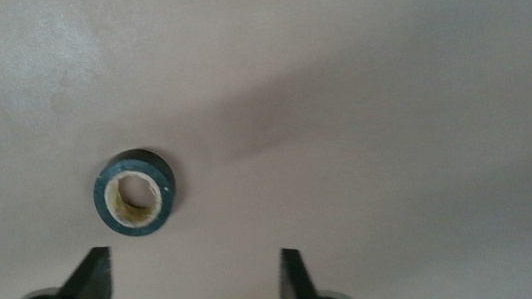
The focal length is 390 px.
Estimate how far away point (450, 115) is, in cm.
24.3
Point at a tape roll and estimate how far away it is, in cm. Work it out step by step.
Position in the image: (126, 218)
Edges: (134, 149), (134, 235)
Size in the image = 235 − 149 = 86 px
True size ≈ 5.5 cm
Depth = focal length × true size ÷ size in the image = 390 × 5.5 ÷ 86 = 24.9 cm
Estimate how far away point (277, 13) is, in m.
0.223
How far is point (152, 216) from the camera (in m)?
0.244
